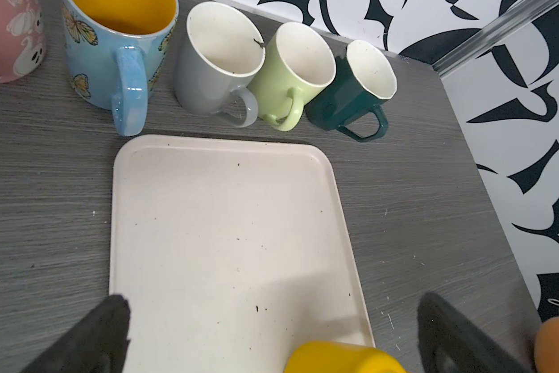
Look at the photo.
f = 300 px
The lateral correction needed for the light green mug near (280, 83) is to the right.
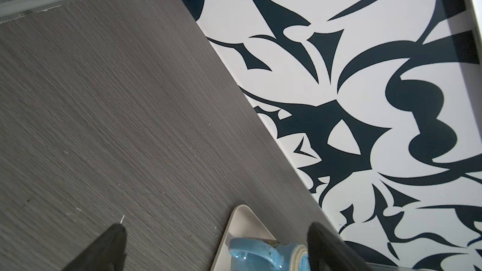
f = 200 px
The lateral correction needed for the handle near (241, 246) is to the right.
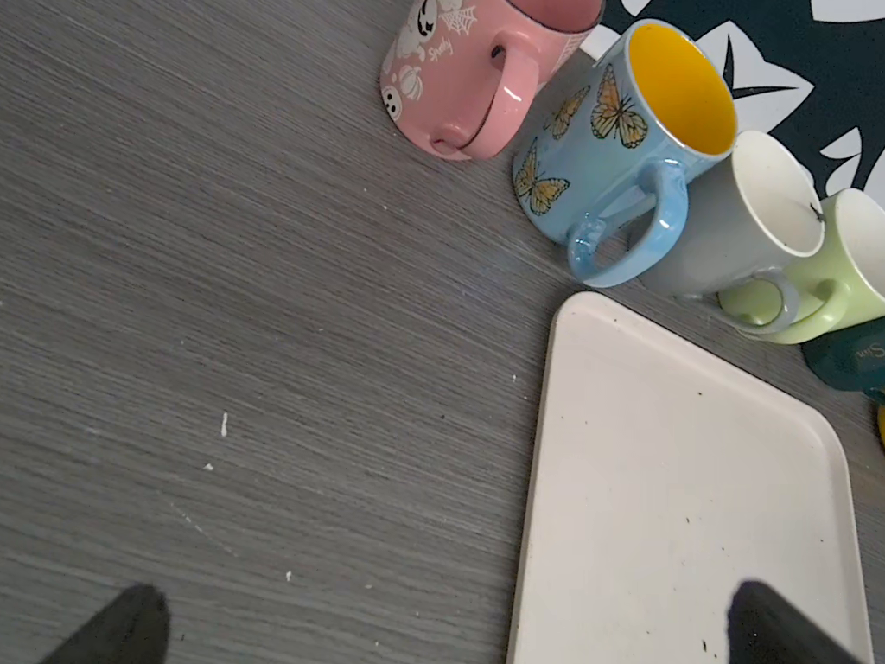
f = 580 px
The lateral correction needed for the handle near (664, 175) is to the right.
